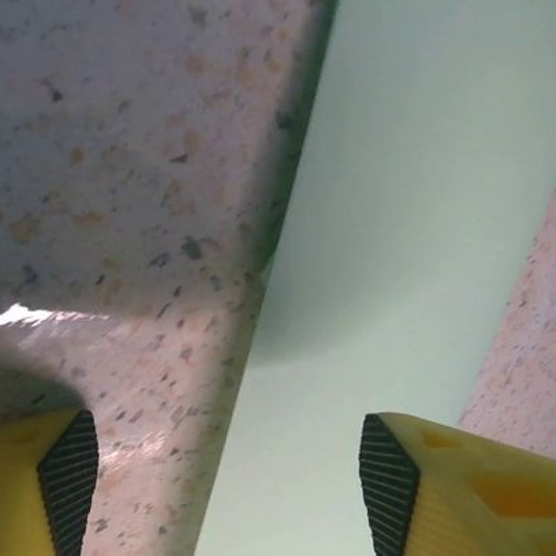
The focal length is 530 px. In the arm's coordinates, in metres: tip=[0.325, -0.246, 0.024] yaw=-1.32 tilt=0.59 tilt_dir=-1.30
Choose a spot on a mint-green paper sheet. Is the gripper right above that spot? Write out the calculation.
Mint-green paper sheet: pixel (477, 22)
Going straight down, the gripper lands at: (189, 389)
Error right in the image ≈ 0.067 m
Error up in the image ≈ 0.064 m
Image right, in the arm's axes = (cos(yaw), sin(yaw)) = (cos(-1.32), sin(-1.32)) = (0.248, -0.969)
Image up, in the arm's axes = (-sin(yaw), cos(yaw)) = (0.969, 0.248)
Move = error right × image right + error up × image up = 0.067 × (0.248, -0.969) + 0.064 × (0.969, 0.248) = (0.079, -0.049) m
Target = tip + move = (0.325, -0.246) + (0.079, -0.049) = (0.404, -0.295) m
Distance to move = √(0.079² + (-0.049)²) = 0.093 m
Lined up (within 0.02 m)? 0.093 ≥ 0.02, so no
